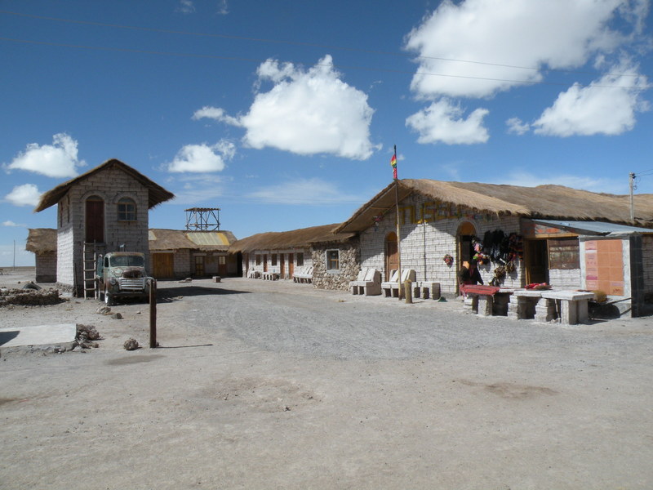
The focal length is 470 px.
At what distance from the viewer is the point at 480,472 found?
12.1 ft

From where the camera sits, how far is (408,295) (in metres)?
17.2

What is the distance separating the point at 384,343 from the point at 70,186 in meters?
18.3

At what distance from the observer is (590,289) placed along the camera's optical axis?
1255 cm

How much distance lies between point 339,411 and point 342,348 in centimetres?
364

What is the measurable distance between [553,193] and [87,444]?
21.2m

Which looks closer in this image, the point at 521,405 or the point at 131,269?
the point at 521,405

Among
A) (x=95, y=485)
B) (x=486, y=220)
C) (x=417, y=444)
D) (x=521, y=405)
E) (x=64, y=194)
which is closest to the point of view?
(x=95, y=485)

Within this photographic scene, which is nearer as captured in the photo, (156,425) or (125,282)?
(156,425)

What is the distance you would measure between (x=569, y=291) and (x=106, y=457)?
10.9 metres

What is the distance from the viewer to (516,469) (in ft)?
12.2

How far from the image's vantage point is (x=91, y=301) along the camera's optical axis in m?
20.1

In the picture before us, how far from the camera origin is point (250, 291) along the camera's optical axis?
81.7 ft

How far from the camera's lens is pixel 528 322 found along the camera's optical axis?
37.9 ft

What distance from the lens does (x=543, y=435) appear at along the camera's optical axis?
14.4 feet

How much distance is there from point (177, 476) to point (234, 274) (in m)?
41.0

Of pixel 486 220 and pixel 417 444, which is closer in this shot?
pixel 417 444

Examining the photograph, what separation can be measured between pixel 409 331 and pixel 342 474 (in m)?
7.34

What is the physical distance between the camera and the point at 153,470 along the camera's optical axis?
12.4ft

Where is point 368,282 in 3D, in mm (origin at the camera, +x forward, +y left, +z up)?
(21375, -1894, -1674)

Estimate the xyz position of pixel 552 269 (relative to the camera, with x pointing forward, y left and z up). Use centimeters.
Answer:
(1458, -694, -74)

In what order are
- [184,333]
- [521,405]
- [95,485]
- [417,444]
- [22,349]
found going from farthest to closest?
[184,333]
[22,349]
[521,405]
[417,444]
[95,485]

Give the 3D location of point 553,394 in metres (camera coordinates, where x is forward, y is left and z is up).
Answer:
(5.68, -2.71, -1.79)
